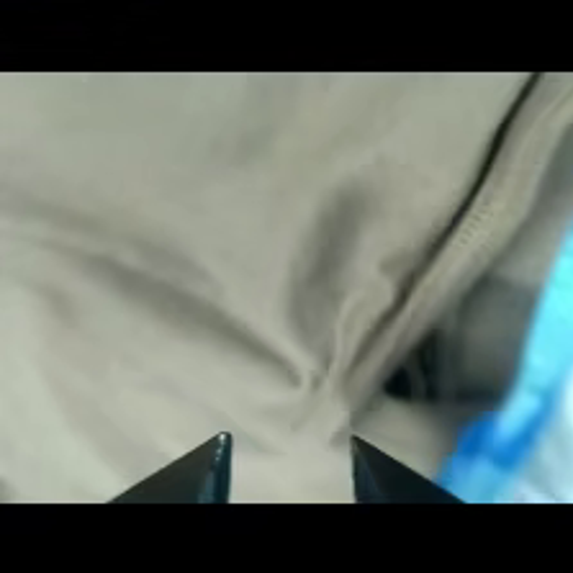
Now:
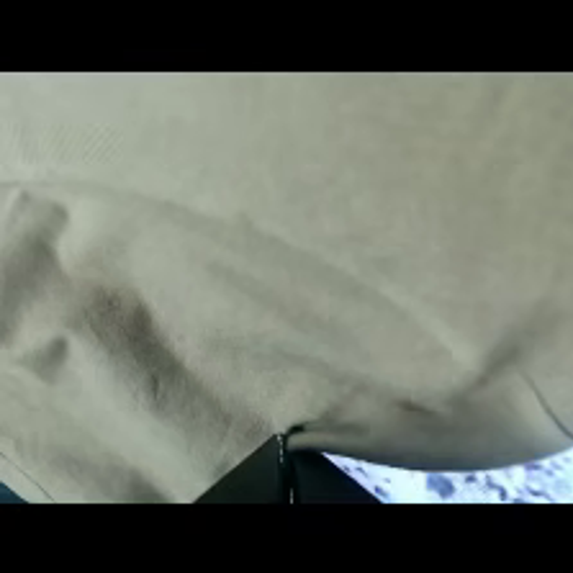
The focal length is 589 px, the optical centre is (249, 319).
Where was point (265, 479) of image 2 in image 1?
on the gripper
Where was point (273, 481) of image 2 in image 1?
on the gripper
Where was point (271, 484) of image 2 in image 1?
on the gripper
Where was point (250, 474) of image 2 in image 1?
on the gripper
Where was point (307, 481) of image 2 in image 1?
on the gripper
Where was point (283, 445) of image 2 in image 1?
on the gripper
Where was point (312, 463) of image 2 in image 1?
on the gripper
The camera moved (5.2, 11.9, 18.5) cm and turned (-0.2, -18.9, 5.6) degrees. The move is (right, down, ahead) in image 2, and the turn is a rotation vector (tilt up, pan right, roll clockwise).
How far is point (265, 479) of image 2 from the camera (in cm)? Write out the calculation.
In image 1: it moves with the camera, so can't triangulate
Depth ≈ 15.1 cm
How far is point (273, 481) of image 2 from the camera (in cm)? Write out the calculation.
In image 1: it moves with the camera, so can't triangulate
Depth ≈ 15.4 cm
